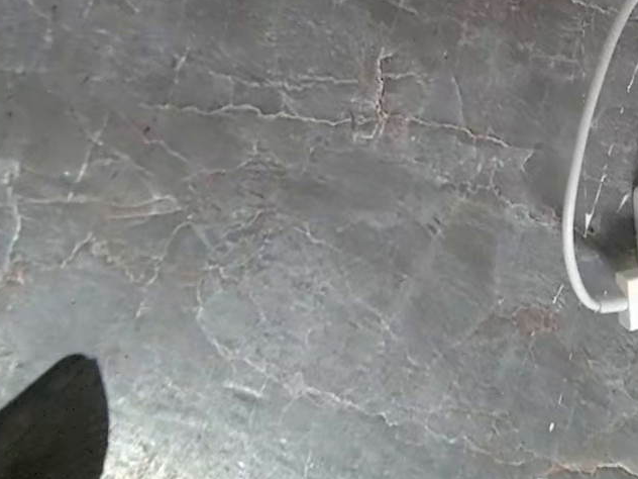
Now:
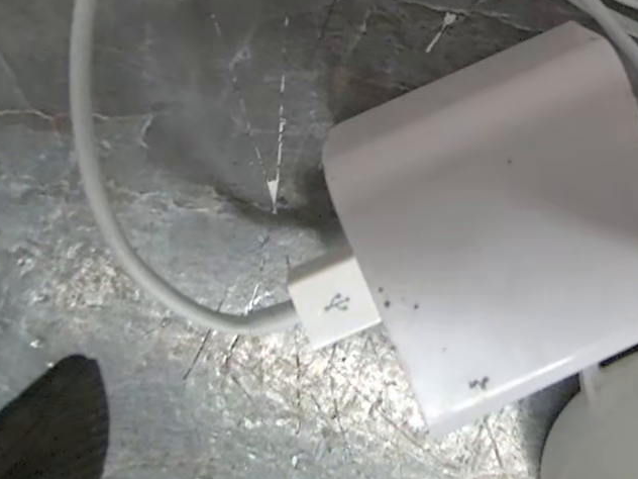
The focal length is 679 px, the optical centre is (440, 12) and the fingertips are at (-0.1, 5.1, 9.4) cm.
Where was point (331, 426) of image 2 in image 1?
[580, 404]
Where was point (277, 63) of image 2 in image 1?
[610, 135]
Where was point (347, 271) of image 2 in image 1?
out of view
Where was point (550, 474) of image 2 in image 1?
out of view
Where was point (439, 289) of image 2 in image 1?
out of view
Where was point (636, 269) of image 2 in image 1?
out of view
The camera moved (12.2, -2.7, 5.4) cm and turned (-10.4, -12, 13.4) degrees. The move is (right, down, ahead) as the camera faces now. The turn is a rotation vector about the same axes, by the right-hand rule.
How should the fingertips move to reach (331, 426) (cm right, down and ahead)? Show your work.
Match in image 1: (580, 404)
Lens distortion: small
Corrected for the turn = (580, 404) rotated by (10.4, 12, -13.4) degrees = (794, 220)
Shift in x = 794 - 331 = 463 px
Pixels from centre = 794 - 440 = 354 px
Depth = (focal length * move right - pixels from centre * move ahead) / shift = (679 * 12.2 - 354 * 5.4) / 463 = (8283.8 - 1911.6) / 463 = 6372.2 / 463 = 13.8 cm
Right of the camera ~ -2.2 cm
Down from the camera ~ 7.9 cm
Offset = (right, down, depth) - fingertips = (-2.2, 7.9, 13.8) - (-0.1, 5.1, 9.4) = (-2.1, 2.8, 4.4) cm
Between the fingers? no
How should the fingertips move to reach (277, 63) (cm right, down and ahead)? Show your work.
Match in image 1: (610, 135)
Lens distortion: small
Corrected for the turn = (610, 135) rotated by (10.4, 12, -13.4) degrees = (780, -47)
Shift in x = 780 - 277 = 503 px
Pixels from centre = 780 - 440 = 340 px
Depth = (focal length * move right - pixels from centre * move ahead) / shift = (679 * 12.2 - 340 * 5.4) / 503 = (8283.8 - 1836) / 503 = 6447.8 / 503 = 12.8 cm
Right of the camera = (x - centre x) * depth / focal length = (277 - 440) * 12.8 / 679 = -3.1 cm
Down from the camera = (y - centre y) * depth / focal length = (63 - 12) * 12.8 / 679 = 1.0 cm
Offset = (right, down, depth) - fingertips = (-3.1, 1.0, 12.8) - (-0.1, 5.1, 9.4) = (-3.0, -4.1, 3.4) cm
Between the fingers? no
